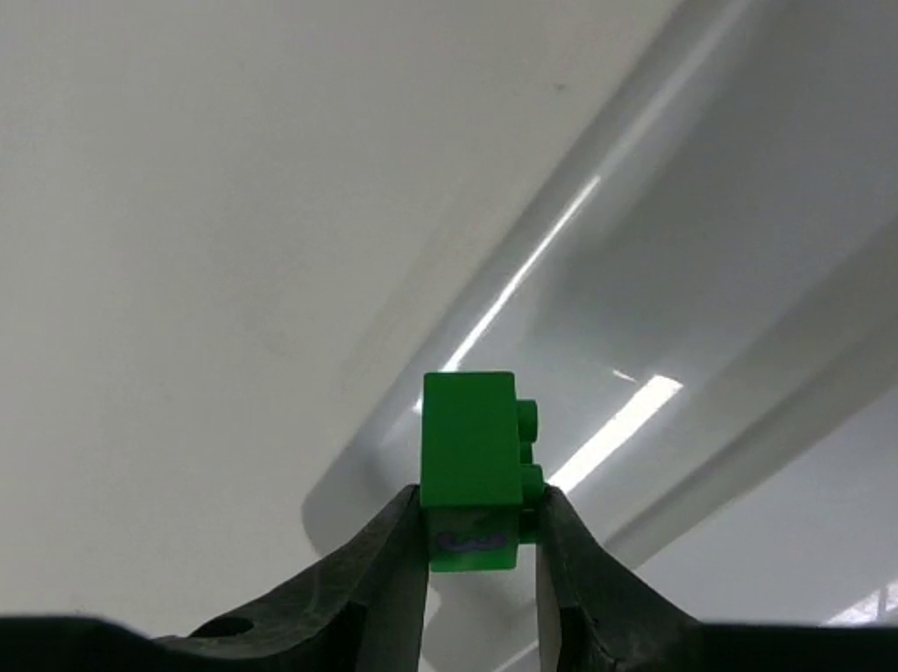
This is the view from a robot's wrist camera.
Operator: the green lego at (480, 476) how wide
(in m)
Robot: Probably around 0.023 m.
